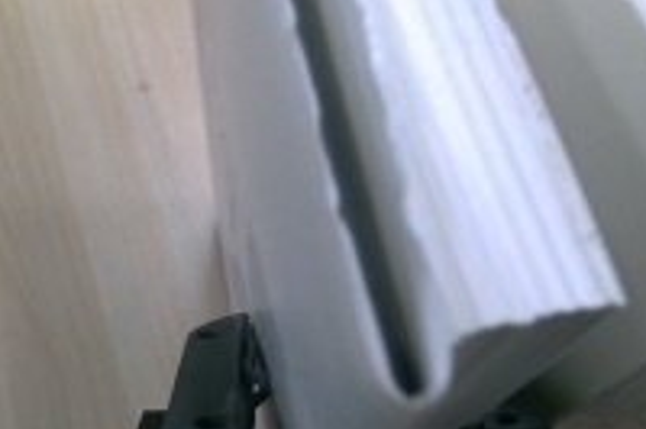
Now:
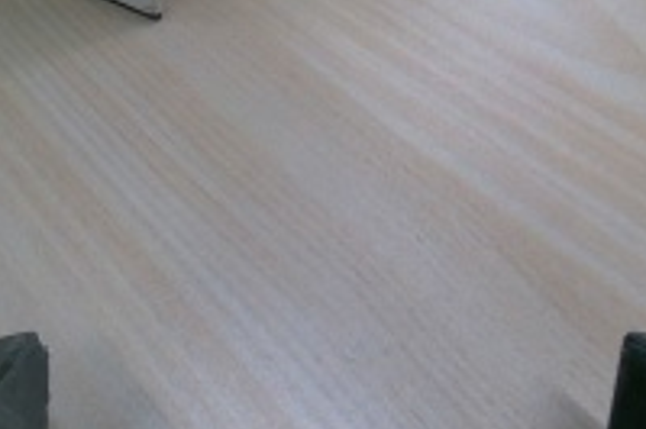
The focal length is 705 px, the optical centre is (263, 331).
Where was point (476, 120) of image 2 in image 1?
out of view
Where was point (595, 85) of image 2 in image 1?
out of view
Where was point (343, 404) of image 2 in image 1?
out of view
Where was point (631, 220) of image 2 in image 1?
out of view
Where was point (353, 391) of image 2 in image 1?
out of view
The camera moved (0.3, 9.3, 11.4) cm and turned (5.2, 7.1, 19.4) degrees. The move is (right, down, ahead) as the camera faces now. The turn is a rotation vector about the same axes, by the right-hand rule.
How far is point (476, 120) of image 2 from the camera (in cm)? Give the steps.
In image 1: out of view, so can't triangulate
Depth: about 13.9 cm
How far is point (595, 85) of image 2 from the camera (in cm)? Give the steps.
In image 1: out of view, so can't triangulate
Depth: about 14.4 cm
